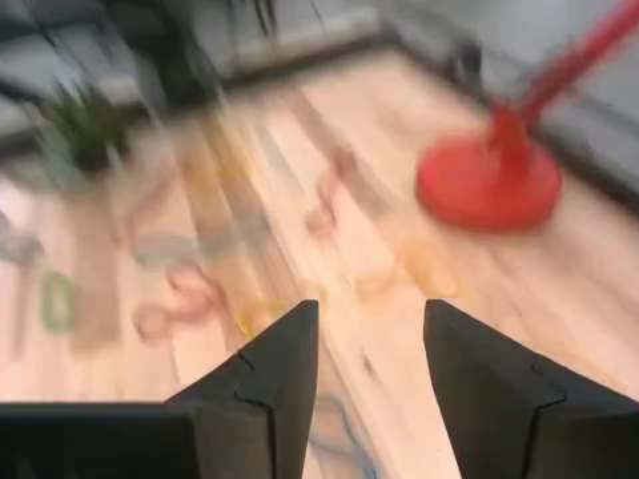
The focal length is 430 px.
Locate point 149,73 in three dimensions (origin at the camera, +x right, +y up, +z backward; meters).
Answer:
(-0.255, 0.249, -0.657)

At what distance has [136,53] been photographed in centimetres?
63.9

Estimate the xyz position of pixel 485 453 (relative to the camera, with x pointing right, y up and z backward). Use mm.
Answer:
(29, -37, -74)

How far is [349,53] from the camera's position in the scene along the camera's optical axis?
29.46 inches

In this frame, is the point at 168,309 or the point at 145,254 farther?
the point at 145,254

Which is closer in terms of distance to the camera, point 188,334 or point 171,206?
point 188,334

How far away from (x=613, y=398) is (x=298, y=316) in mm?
58

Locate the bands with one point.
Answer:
(344, 413)

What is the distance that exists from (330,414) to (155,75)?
56.5 centimetres

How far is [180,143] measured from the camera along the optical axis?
61.9 centimetres

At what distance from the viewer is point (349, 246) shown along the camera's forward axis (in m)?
0.436

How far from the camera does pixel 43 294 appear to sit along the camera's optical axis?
1.460ft

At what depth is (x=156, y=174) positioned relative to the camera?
0.569 m

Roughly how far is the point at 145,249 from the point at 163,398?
18.2cm

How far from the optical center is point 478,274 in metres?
0.389

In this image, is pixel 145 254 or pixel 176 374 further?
pixel 145 254

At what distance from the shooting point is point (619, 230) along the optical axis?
1.318 feet

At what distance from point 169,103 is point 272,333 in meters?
0.680
